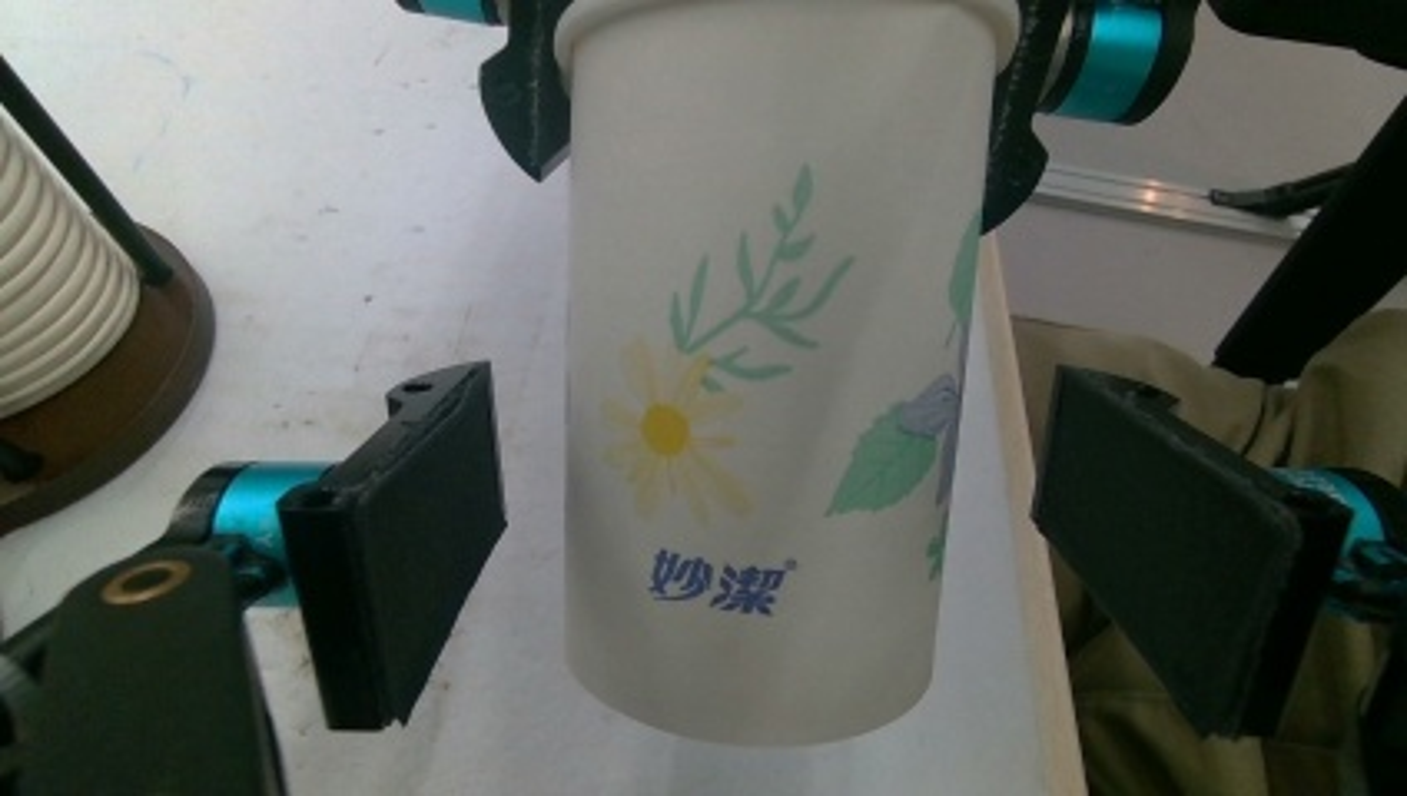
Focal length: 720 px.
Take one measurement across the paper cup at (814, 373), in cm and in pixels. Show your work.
Physical size ≈ 4.7 cm
Endpoints: (565, 373), (963, 373)
Apparent size = 963 - 565 = 398 px
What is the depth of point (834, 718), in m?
0.083
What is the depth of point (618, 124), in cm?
7.7
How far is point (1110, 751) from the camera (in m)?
0.261
